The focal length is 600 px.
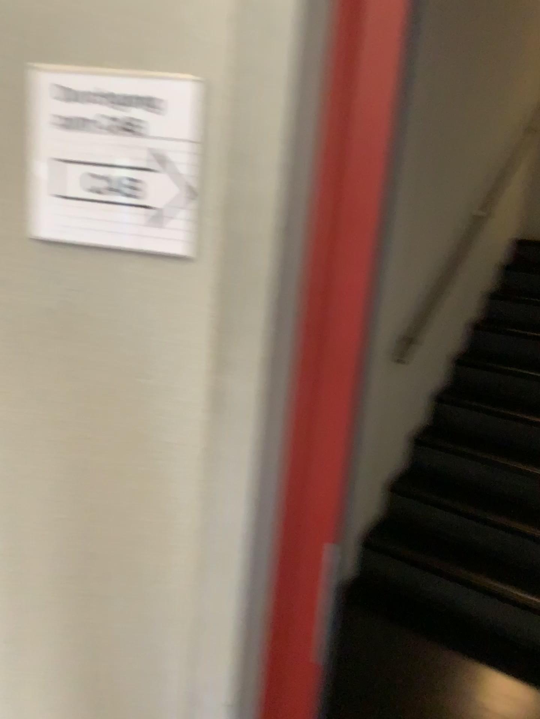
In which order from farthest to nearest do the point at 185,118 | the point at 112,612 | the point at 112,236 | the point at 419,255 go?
the point at 419,255
the point at 112,612
the point at 112,236
the point at 185,118

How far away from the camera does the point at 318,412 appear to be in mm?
863

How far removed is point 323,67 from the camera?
2.37ft

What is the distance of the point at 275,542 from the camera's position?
88cm

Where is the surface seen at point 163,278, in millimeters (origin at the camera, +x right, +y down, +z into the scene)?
(-137, -96, 775)

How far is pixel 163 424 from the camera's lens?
81 cm

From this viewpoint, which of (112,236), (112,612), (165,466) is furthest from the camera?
(112,612)

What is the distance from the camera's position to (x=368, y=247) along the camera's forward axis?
799 mm

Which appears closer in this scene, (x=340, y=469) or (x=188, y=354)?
(x=188, y=354)

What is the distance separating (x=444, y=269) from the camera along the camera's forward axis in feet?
9.09

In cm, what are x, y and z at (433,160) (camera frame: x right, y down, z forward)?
(66, -77, 240)

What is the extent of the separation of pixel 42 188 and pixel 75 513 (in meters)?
0.46

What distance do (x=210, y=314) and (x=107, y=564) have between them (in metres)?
0.42

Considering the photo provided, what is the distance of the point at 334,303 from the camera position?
823 mm

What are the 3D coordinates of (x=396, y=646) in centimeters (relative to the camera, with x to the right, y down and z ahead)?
(48, 111, 225)

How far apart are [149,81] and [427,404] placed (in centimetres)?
266

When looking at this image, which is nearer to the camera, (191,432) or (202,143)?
(202,143)

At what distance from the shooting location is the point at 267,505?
0.81 m

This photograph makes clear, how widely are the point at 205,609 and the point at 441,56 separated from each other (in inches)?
84.4

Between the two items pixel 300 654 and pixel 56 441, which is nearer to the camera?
pixel 56 441

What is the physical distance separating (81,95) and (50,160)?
89 mm

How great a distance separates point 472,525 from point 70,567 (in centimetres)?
220

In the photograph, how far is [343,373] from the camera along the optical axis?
2.78 feet
